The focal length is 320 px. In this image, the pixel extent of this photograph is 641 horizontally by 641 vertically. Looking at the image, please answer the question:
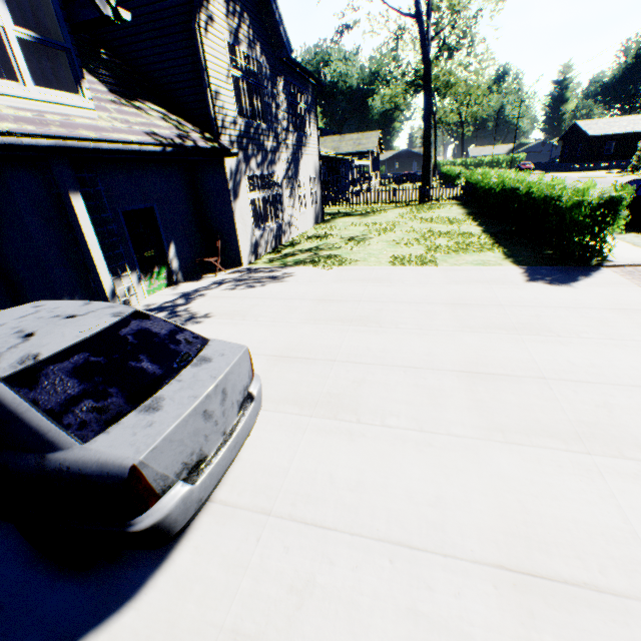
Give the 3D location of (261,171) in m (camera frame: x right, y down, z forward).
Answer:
(-2.11, -5.35, 11.54)

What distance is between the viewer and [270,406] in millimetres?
4094

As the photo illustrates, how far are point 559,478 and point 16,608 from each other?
441 centimetres

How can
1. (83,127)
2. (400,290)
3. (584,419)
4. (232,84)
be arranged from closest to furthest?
(584,419) < (83,127) < (400,290) < (232,84)

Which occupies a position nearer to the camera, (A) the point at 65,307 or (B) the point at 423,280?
(A) the point at 65,307

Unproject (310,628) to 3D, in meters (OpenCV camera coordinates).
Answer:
(-0.06, 1.98, 2.06)

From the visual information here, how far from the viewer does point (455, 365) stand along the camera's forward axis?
462 centimetres

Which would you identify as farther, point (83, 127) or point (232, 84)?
point (232, 84)

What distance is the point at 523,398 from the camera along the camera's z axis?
153 inches

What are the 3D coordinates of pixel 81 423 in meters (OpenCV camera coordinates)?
(-1.63, 0.70, 2.19)

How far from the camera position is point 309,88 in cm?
1609

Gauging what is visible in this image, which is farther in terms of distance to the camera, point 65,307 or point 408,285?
point 408,285

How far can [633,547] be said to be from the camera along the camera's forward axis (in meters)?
2.35

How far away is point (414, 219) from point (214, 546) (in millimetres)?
17271

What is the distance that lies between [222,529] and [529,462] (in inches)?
113

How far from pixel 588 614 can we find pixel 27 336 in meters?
4.52

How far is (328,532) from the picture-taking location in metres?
2.61

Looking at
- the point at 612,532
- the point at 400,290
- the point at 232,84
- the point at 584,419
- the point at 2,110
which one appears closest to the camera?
the point at 612,532

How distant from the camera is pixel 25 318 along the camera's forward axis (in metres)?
2.98

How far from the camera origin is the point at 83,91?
5555mm

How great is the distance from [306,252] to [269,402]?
853cm

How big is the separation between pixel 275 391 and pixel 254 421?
111cm

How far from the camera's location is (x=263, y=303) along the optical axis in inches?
291
